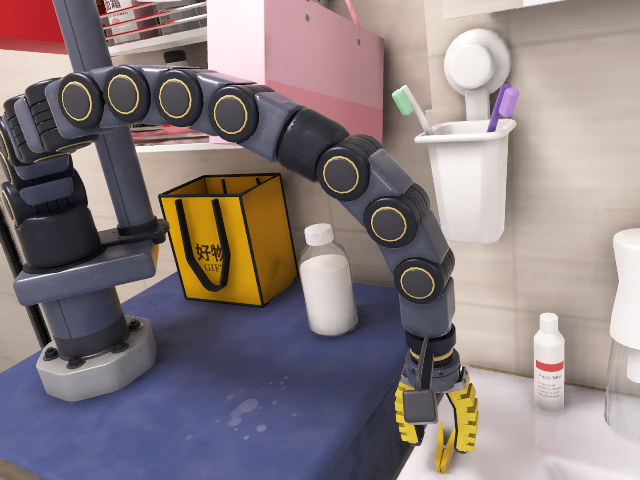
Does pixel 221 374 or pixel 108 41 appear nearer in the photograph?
pixel 221 374

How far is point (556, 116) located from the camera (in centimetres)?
53.8

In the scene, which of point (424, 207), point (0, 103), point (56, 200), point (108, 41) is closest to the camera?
point (424, 207)

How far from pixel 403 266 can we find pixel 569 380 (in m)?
0.330

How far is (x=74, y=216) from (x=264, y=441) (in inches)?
15.16

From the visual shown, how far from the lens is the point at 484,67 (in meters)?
0.528

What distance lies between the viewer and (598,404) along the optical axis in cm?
59.9

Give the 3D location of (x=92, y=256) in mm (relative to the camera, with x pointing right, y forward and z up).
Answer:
(-314, 737, -23)

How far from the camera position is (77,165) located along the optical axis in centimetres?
135.1

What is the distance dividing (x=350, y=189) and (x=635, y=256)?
0.267 m

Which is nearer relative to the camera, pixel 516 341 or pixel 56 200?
pixel 516 341

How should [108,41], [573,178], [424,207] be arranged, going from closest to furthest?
[424,207] < [573,178] < [108,41]

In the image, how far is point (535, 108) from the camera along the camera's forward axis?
54.5cm

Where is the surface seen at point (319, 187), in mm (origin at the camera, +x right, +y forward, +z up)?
(-1, 993, 97)

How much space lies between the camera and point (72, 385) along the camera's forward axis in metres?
0.736

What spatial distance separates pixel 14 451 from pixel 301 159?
1.756 feet

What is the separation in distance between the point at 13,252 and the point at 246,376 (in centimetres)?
120.6

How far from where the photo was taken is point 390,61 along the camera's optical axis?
2.738 feet

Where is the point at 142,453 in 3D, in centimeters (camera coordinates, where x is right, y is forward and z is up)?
(-20.7, 62.3, -24.9)

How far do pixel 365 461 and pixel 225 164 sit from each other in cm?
66.1

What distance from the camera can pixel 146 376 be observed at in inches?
30.66

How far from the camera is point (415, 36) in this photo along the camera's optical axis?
0.801 m

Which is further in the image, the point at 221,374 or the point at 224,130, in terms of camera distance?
the point at 221,374
